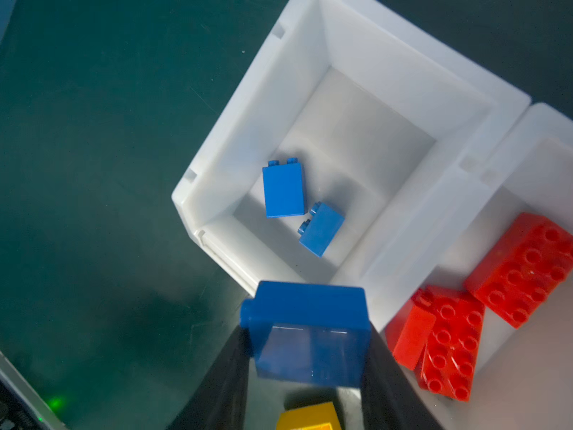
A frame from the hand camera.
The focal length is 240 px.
Question: How far off is the blue brick seen at 309,331 from whoever took this picture? Report lengths in mm. Use a full sentence.
Answer: The photo places the blue brick seen at 309,331 at a depth of 80 mm.

Question: Which is closer: the surface at 473,79, the surface at 559,344? Use a full sentence.
Answer: Depth-wise, of the surface at 473,79 and the surface at 559,344, the nearer is the surface at 473,79.

Question: Find the distance between the blue brick seen at 309,331 and the surface at 160,46. Report lengths in mm. Use a full sentence.
Answer: The blue brick seen at 309,331 and the surface at 160,46 sit about 275 mm from each other.

